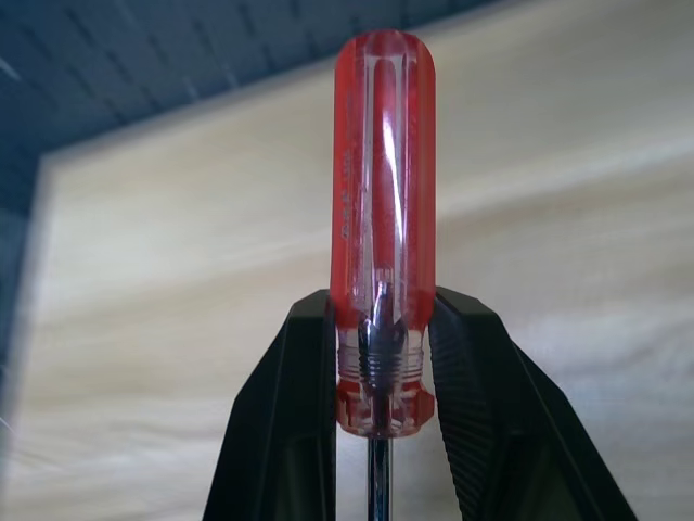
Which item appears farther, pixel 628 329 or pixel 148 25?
pixel 148 25

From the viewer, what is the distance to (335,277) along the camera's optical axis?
0.10 metres

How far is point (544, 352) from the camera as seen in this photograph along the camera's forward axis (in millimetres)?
141

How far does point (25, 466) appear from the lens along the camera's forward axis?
0.599 feet

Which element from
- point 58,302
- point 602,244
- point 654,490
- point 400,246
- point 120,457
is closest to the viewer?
point 400,246

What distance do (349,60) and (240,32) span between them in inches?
6.71

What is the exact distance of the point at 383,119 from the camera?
0.09 m

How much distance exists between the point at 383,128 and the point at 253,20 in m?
0.18

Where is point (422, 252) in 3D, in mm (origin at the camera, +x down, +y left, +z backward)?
(-3, -16, -89)

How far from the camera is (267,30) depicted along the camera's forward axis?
0.746 feet

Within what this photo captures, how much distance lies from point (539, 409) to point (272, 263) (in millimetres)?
135

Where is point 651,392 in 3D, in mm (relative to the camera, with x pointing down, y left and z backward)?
(39, -92, -128)

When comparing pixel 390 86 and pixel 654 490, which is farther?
pixel 654 490

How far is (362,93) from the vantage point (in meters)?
0.09

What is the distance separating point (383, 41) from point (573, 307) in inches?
4.15

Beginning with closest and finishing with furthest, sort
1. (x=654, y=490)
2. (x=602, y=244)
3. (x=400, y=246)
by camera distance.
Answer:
1. (x=400, y=246)
2. (x=654, y=490)
3. (x=602, y=244)

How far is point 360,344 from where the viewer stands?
0.09m

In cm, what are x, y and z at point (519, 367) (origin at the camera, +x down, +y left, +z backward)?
(1.6, -2.8, -6.8)

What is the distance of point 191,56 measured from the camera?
241 mm

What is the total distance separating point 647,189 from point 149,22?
0.25 metres

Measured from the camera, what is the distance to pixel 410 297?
0.290 ft

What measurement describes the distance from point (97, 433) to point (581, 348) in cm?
19.2

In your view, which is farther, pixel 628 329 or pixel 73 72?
pixel 73 72
